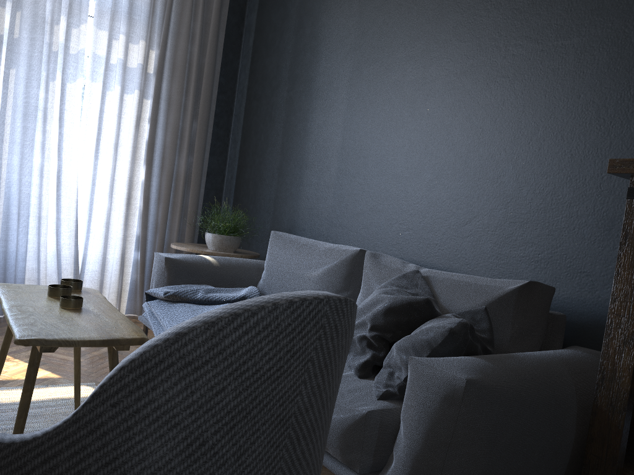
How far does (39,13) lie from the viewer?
3484 mm

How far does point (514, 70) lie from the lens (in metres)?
2.29

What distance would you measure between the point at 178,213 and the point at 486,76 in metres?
2.53

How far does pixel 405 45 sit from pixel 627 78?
48.3 inches

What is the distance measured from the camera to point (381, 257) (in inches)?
97.6

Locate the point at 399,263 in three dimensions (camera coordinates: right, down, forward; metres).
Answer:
(0.36, 0.07, 2.39)

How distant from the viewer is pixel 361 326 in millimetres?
1866

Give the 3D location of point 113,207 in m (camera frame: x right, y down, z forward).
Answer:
(-1.44, -0.27, 3.88)

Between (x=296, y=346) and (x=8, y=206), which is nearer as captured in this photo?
(x=296, y=346)

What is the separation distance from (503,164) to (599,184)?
1.41ft

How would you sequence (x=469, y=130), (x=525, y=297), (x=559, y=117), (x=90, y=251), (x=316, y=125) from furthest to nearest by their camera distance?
(x=90, y=251), (x=316, y=125), (x=469, y=130), (x=559, y=117), (x=525, y=297)

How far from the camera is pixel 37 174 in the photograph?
142 inches

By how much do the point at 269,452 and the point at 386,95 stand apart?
250cm

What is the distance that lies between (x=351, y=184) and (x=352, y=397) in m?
1.72

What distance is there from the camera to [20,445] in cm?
67

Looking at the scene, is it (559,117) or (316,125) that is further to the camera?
(316,125)

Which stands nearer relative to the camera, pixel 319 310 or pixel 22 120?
pixel 319 310

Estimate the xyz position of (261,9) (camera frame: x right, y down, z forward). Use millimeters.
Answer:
(-431, -1843, 4271)

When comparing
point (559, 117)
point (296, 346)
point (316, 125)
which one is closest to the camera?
point (296, 346)

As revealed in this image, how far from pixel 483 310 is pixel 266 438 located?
1281 mm

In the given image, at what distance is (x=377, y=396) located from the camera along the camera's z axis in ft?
5.24

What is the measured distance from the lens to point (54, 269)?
3.74 meters

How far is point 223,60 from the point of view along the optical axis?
4427mm
